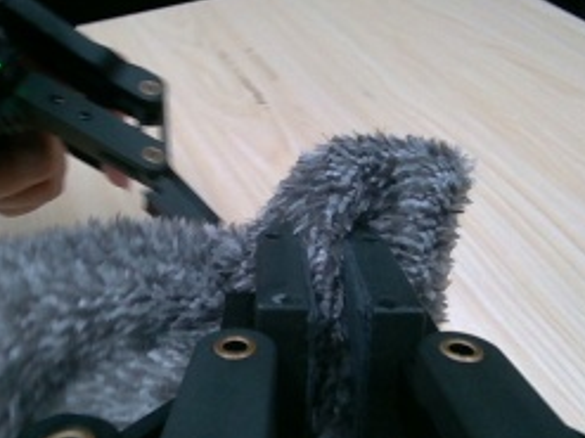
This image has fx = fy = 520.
Which is the closer of the two, the spot at pixel column 15, row 280 or the spot at pixel column 176, row 98? spot at pixel column 15, row 280
Give the 3D distance separating the spot at pixel column 176, row 98 and the spot at pixel column 541, row 93. Report lengths in millimetres. Number only. 292
I want to know how far the spot at pixel column 541, row 93 is from the camera. Report lengths in millimetres. Number only. 424
Depth check: which is nearer the camera, the spot at pixel column 98, row 53 or the spot at pixel column 396, row 95? spot at pixel column 98, row 53
